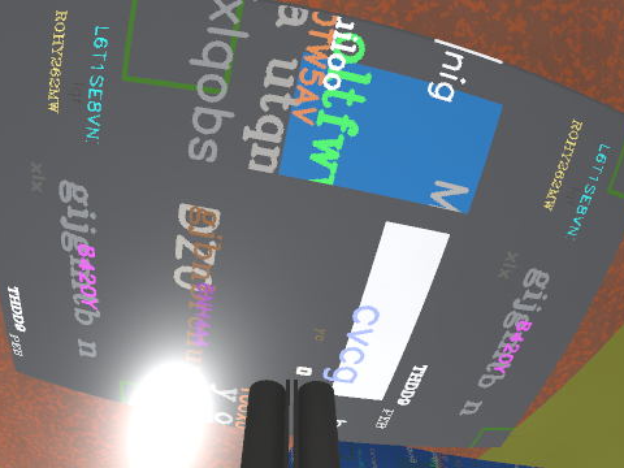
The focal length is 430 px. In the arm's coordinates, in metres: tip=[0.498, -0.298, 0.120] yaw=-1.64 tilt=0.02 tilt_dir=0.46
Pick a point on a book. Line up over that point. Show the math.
Book: pixel (293, 212)
Going straight down, the gripper lands at: (295, 264)
Offset right in the image ≈ -0.001 m
Offset up in the image ≈ 0.018 m
Image right, in the arm's axes = (cos(yaw), sin(yaw)) = (cos(-1.64), sin(-1.64)) = (-0.069, -0.998)
Image up, in the arm's axes = (-sin(yaw), cos(yaw)) = (0.998, -0.069)
Move = offset right * image right + offset up * image up = -0.001 * (-0.069, -0.998) + 0.018 * (0.998, -0.069) = (0.018, 0.000) m
New position = tip + move = (0.498, -0.298) + (0.018, 0.000) = (0.516, -0.298) m
Length of the move = sqrt(0.018^2 + 0.000^2) = 0.018 m
Lined up already (within 0.02 m)? 0.018 < 0.02, so yes
